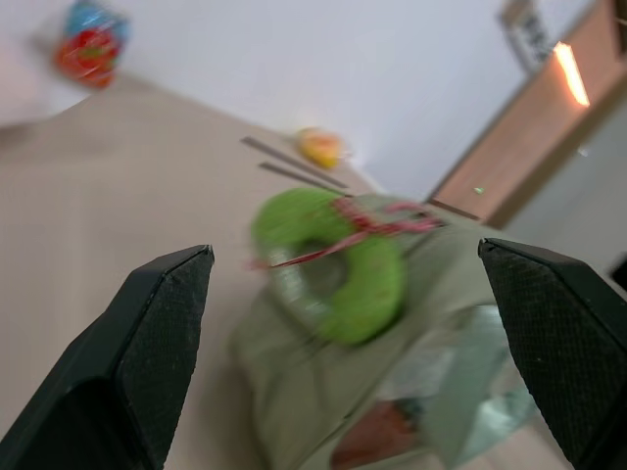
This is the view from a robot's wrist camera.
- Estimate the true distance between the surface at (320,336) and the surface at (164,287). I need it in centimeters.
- ~11.5 cm
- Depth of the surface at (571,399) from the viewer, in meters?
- ~0.067 m
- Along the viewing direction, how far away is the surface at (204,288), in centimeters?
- ~9.9 cm
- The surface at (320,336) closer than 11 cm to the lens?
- nope
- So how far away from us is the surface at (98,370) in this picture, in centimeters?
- ~5.6 cm
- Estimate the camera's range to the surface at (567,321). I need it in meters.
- ~0.068 m
